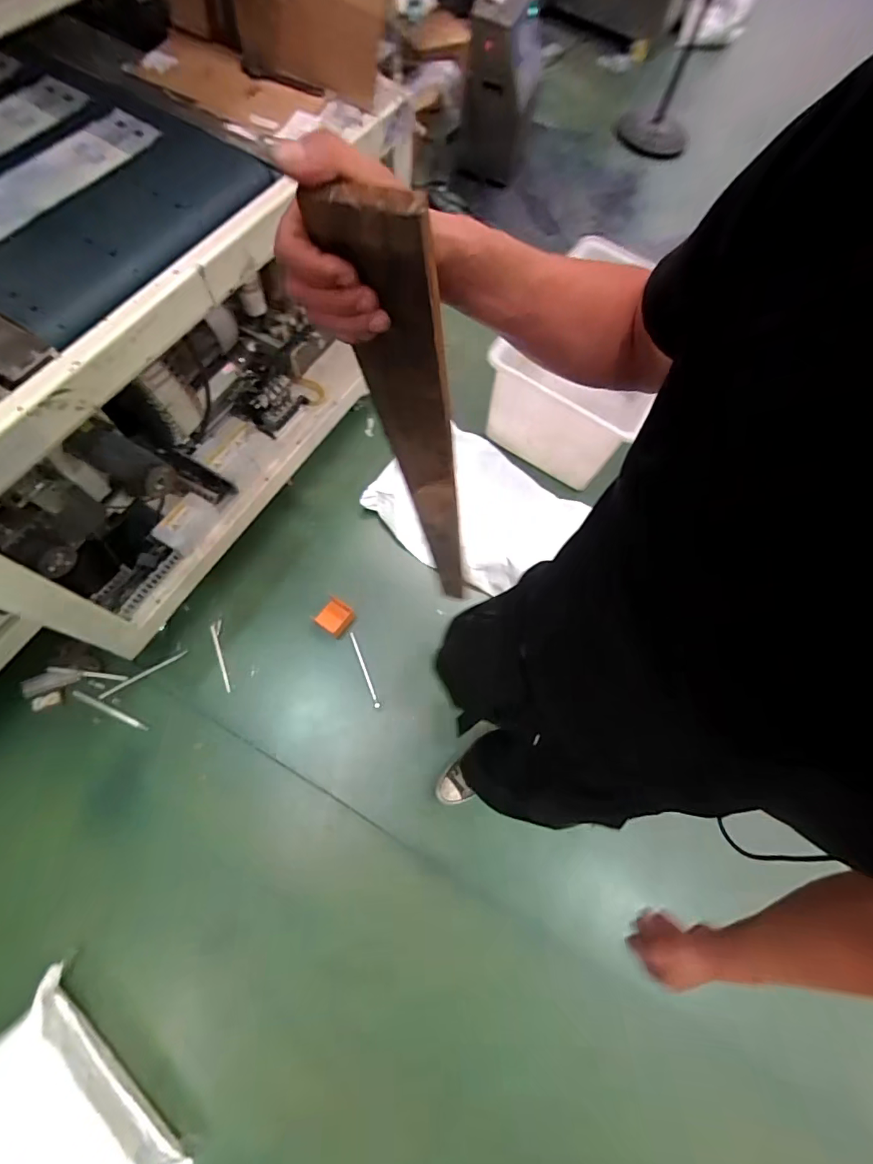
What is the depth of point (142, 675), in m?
1.39
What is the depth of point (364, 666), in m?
1.46
